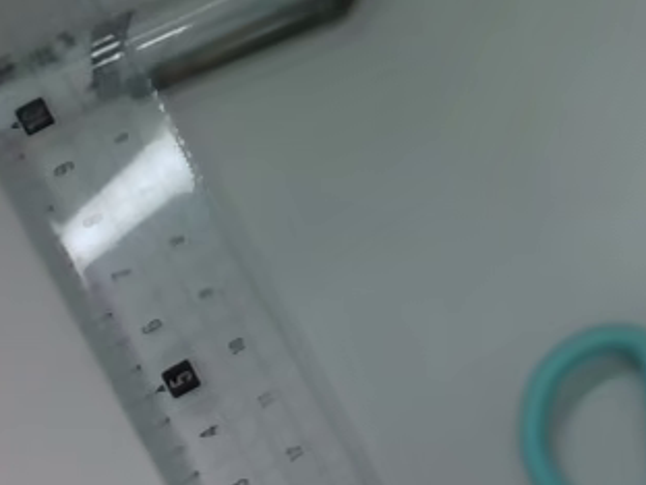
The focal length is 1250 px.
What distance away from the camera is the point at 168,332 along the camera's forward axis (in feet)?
0.715

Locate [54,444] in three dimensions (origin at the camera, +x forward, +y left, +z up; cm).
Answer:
(21.9, 4.4, -3.3)

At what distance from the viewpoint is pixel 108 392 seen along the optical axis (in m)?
0.219

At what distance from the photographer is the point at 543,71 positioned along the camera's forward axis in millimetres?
218

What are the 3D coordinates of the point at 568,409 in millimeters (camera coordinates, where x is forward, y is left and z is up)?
(212, -42, -28)

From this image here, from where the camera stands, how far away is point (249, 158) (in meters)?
0.221

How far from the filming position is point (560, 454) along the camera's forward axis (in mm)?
212

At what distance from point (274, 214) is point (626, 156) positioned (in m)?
0.062

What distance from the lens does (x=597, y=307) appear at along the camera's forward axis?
0.213 m

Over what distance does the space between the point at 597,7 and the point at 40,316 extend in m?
0.110

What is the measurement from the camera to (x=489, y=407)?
0.213 m

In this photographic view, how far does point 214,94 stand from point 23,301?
0.047 meters

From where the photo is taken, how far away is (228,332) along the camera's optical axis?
217mm

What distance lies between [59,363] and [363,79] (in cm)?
7.0

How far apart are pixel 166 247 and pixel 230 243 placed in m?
0.011

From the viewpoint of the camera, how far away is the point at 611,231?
0.703 ft

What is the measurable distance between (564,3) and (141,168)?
0.080m

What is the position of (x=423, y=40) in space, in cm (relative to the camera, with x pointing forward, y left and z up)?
(22.1, -1.8, 3.6)
